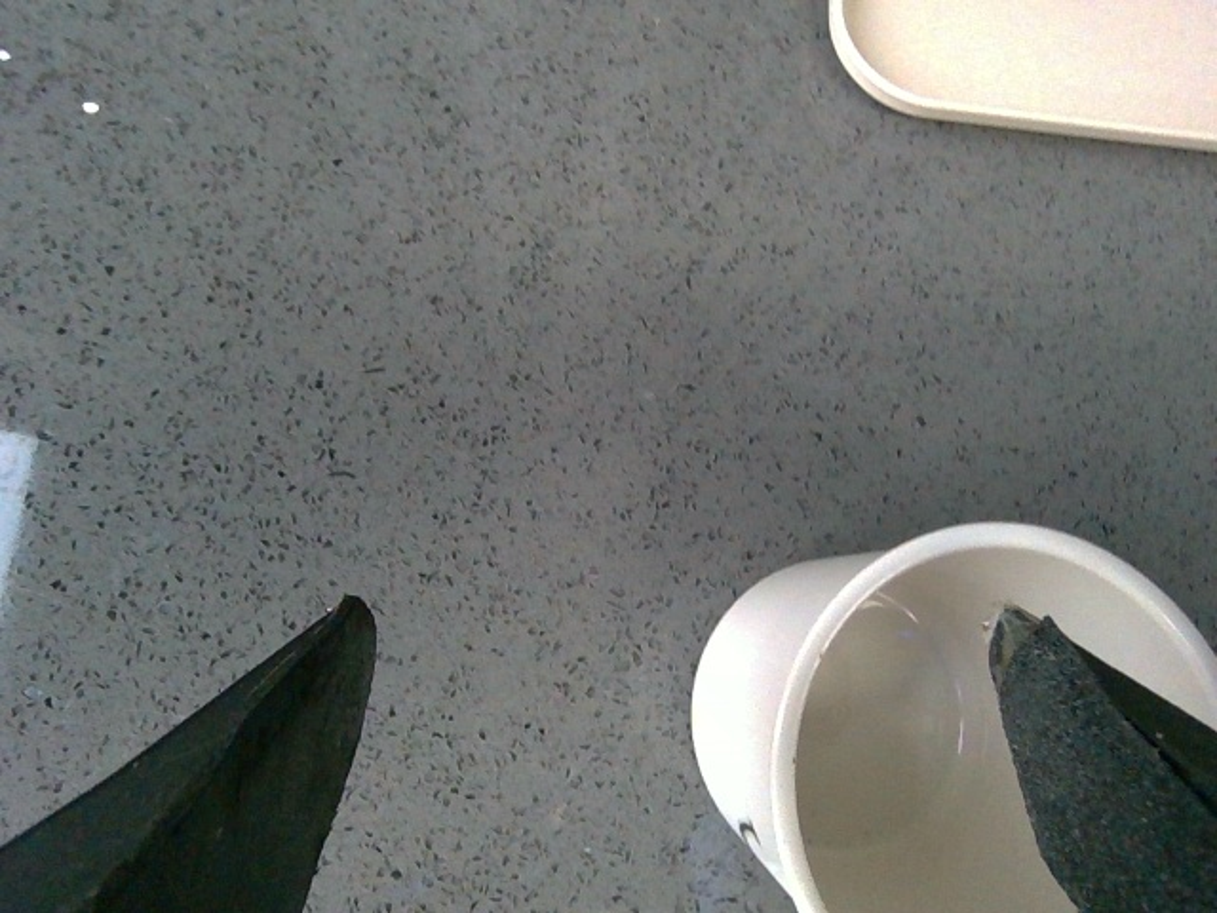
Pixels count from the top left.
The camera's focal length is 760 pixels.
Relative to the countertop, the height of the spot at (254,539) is 0 millimeters.
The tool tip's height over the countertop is 115 millimeters.
